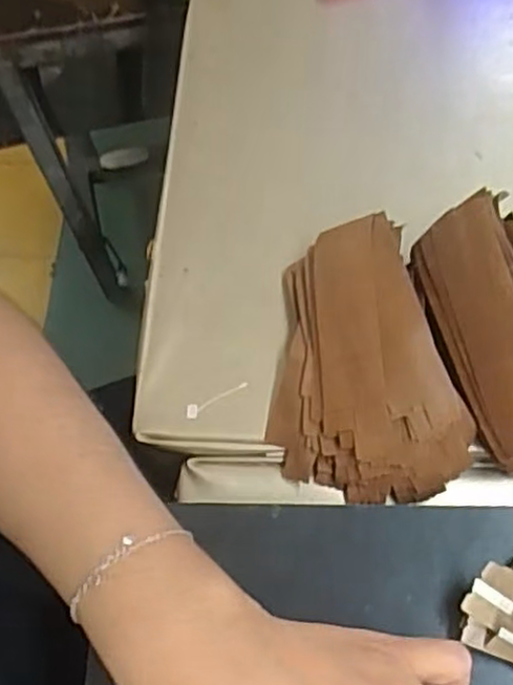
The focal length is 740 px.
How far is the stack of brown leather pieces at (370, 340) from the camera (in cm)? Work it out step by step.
Endpoints: (370, 214), (370, 504)
Physical span: about 14.4 cm
Span in the image = 504 - 214 = 290 px
Depth = focal length * physical span / span in the image = 740 * 14.4 / 290 = 36.7 cm
